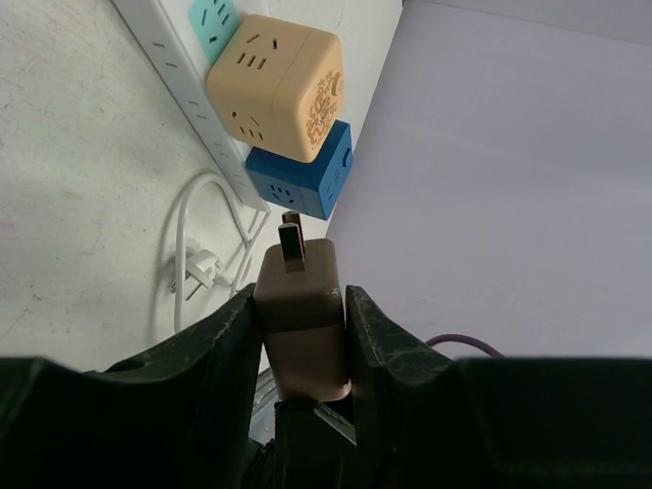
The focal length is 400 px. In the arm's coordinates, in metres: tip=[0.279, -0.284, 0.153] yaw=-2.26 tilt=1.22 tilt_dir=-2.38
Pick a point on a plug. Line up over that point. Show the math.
Plug: at (297, 294)
Where the gripper would land: (27, 200)
Offset right in the picture ~ -0.014 m (measured in the arm's xy plane; from this camera angle, the point appears right of the landing spot)
Offset up in the picture ~ 0.028 m (measured in the arm's xy plane; from this camera angle, the point appears below the landing spot)
Picture right, in the arm's axes = (cos(yaw), sin(yaw)) = (cos(-2.26), sin(-2.26)) = (-0.636, -0.772)
Picture up, in the arm's axes = (-sin(yaw), cos(yaw)) = (0.772, -0.636)
Move = offset right * picture right + offset up * picture up = -0.014 * (-0.636, -0.772) + 0.028 * (0.772, -0.636) = (0.031, -0.007) m
Goal = tip + move = (0.279, -0.284) + (0.031, -0.007) = (0.310, -0.291) m
Length of the move = sqrt(0.031**2 + (-0.007)**2) = 0.032 m
Lined up already (within 0.02 m)? 0.032 >= 0.02, so no
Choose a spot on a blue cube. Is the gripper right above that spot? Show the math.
Blue cube: at (304, 187)
Where the gripper would land: (27, 200)
Offset right in the picture ~ 0.112 m
Offset up in the picture ~ -0.078 m (measured in the arm's xy plane; from this camera angle, the point appears above the landing spot)
Picture right, in the arm's axes = (cos(yaw), sin(yaw)) = (cos(-2.26), sin(-2.26)) = (-0.636, -0.772)
Picture up, in the arm's axes = (-sin(yaw), cos(yaw)) = (0.772, -0.636)
Move = offset right * picture right + offset up * picture up = 0.112 * (-0.636, -0.772) + (-0.078) * (0.772, -0.636) = (-0.131, -0.037) m
Goal = tip + move = (0.279, -0.284) + (-0.131, -0.037) = (0.148, -0.321) m
Length of the move = sqrt((-0.131)**2 + (-0.037)**2) = 0.136 m
Lined up (within 0.02 m)? 0.136 >= 0.02, so no
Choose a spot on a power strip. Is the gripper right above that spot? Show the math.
Power strip: at (159, 24)
Where the gripper would land: (27, 200)
Offset right in the picture ~ 0.086 m
Offset up in the picture ~ 0.039 m
Picture right, in the arm's axes = (cos(yaw), sin(yaw)) = (cos(-2.26), sin(-2.26)) = (-0.636, -0.772)
Picture up, in the arm's axes = (-sin(yaw), cos(yaw)) = (0.772, -0.636)
Move = offset right * picture right + offset up * picture up = 0.086 * (-0.636, -0.772) + 0.039 * (0.772, -0.636) = (-0.025, -0.091) m
Goal = tip + move = (0.279, -0.284) + (-0.025, -0.091) = (0.254, -0.375) m
Length of the move = sqrt((-0.025)**2 + (-0.091)**2) = 0.094 m
Lined up (within 0.02 m)? 0.094 >= 0.02, so no
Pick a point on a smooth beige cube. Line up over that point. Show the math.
Smooth beige cube: at (275, 84)
Where the gripper would land: (27, 200)
Offset right in the picture ~ 0.101 m
Offset up in the picture ~ 0.009 m
Picture right, in the arm's axes = (cos(yaw), sin(yaw)) = (cos(-2.26), sin(-2.26)) = (-0.636, -0.772)
Picture up, in the arm's axes = (-sin(yaw), cos(yaw)) = (0.772, -0.636)
Move = offset right * picture right + offset up * picture up = 0.101 * (-0.636, -0.772) + 0.009 * (0.772, -0.636) = (-0.057, -0.084) m
Goal = tip + move = (0.279, -0.284) + (-0.057, -0.084) = (0.222, -0.368) m
Length of the move = sqrt((-0.057)**2 + (-0.084)**2) = 0.102 m
Lined up already (within 0.02 m)? 0.102 >= 0.02, so no
